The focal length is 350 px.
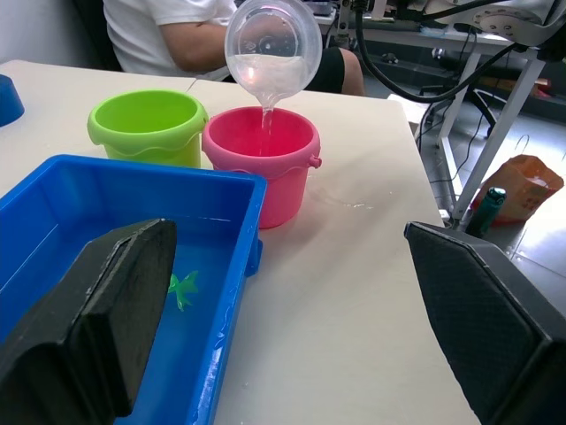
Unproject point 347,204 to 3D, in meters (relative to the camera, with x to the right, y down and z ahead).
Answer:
(0.077, -0.008, 0.408)

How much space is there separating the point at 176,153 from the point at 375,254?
0.220 meters

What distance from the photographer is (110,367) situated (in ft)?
0.195

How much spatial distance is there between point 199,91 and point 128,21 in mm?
390

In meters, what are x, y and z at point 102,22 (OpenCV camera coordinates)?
(-0.471, -0.496, 0.906)

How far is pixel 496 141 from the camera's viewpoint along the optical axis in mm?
1286

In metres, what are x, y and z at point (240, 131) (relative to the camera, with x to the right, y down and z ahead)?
(-0.044, -0.086, 0.375)

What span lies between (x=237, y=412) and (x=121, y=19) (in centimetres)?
96.8

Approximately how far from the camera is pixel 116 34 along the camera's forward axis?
2.943 ft

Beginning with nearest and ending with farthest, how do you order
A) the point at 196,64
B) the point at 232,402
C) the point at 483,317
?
the point at 483,317 → the point at 232,402 → the point at 196,64

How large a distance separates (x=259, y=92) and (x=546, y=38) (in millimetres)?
277

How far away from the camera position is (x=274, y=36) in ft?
1.087

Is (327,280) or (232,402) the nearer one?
(232,402)

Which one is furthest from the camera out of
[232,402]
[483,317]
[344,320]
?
[344,320]

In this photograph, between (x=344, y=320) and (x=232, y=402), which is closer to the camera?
(x=232, y=402)

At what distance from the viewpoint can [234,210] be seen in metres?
0.303

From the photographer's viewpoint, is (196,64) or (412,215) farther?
(196,64)

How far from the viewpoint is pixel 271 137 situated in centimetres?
38.6

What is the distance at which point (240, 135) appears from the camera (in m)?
0.376

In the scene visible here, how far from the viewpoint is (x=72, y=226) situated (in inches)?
12.53

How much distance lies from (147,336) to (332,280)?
0.850 feet

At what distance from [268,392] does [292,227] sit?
17.4 centimetres

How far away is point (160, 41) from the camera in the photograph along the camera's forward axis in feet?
2.853
